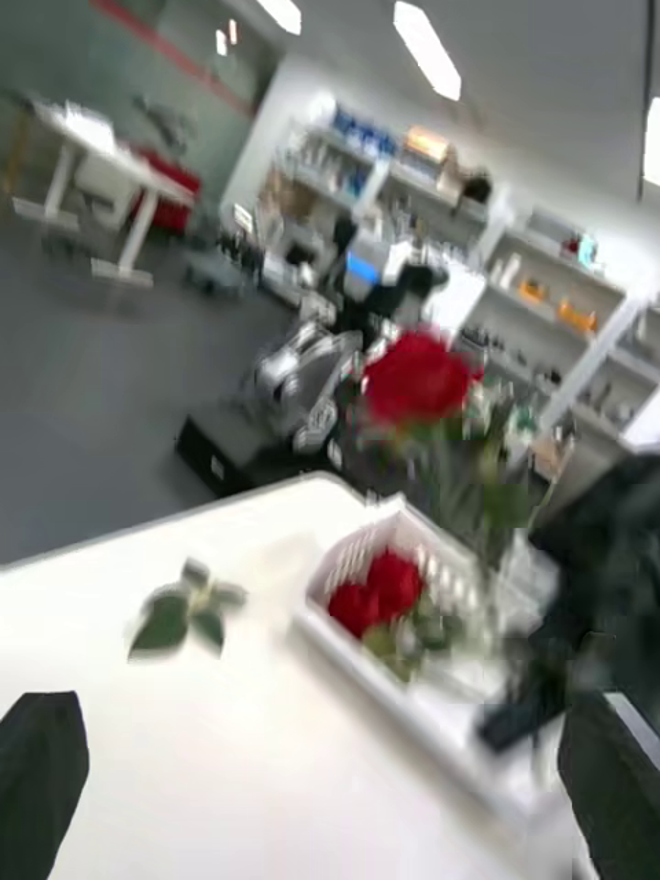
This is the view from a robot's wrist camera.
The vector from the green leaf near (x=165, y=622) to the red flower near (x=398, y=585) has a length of 297 millimetres.
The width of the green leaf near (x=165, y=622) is 44 millimetres.
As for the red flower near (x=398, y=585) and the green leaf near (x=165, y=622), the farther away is the red flower.
